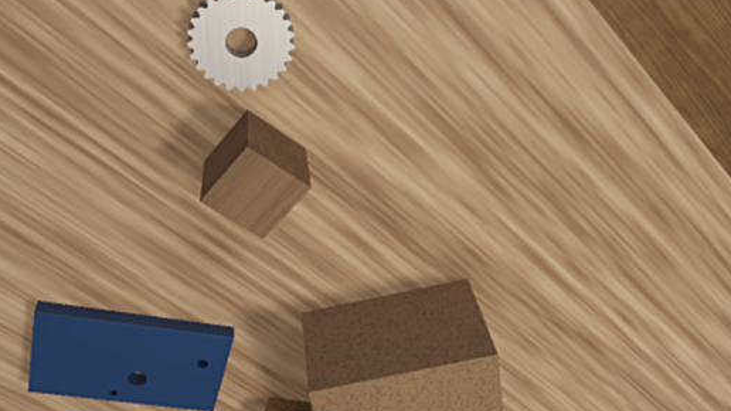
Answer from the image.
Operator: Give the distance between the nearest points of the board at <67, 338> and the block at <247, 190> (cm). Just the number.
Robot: 9.0
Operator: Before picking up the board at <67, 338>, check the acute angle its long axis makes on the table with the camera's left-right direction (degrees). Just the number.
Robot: 17
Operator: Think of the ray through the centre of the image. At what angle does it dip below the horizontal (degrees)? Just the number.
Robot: 54
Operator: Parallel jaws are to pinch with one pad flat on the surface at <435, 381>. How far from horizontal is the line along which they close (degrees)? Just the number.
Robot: 90
